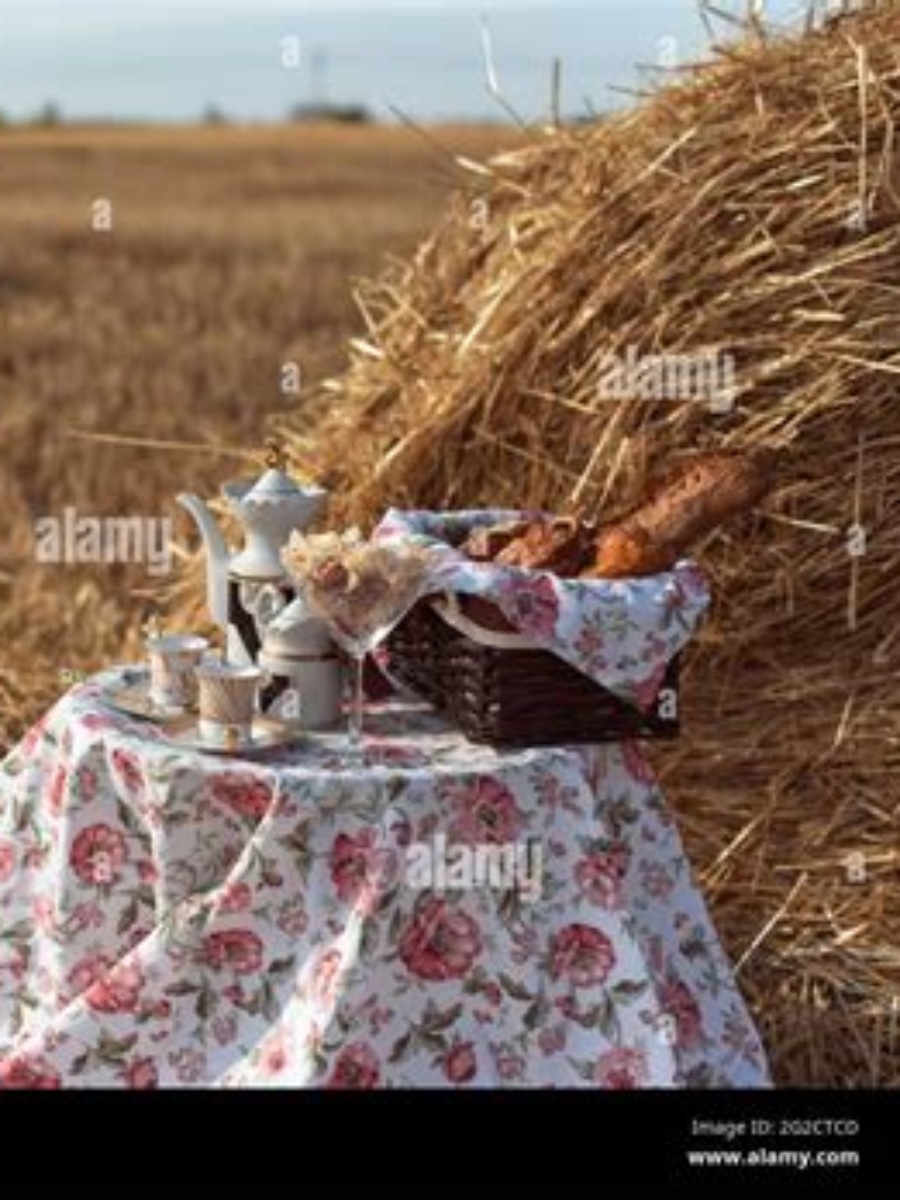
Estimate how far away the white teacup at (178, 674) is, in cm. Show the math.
Edges: (176, 634), (176, 714)
True span: about 13.3 cm
Span in pixels = 714 - 634 = 80 px
Focal length: about 2400 px
Distance = focal length * true span / span in pixels = 2400 * 13.3 / 80 = 399.0 cm
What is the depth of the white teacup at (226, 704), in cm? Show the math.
Edges: (228, 662), (228, 748)
True span: about 13.8 cm
Span in pixels = 748 - 662 = 86 px
Distance = focal length * true span / span in pixels = 2400 * 13.8 / 86 = 385.1 cm
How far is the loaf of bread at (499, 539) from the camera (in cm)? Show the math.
Edges: (462, 543), (528, 531)
True span: about 11.7 cm
Span in pixels = sqrt((528 - 462)^2 + (543 - 531)^2) = 67 px
Distance = focal length * true span / span in pixels = 2400 * 11.7 / 67 = 419.1 cm
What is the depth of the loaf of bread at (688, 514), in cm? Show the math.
Edges: (595, 578), (760, 454)
True span: about 34.7 cm
Span in pixels = sqrt((760 - 595)^2 + (578 - 454)^2) = 206 px
Distance = focal length * true span / span in pixels = 2400 * 34.7 / 206 = 404.3 cm
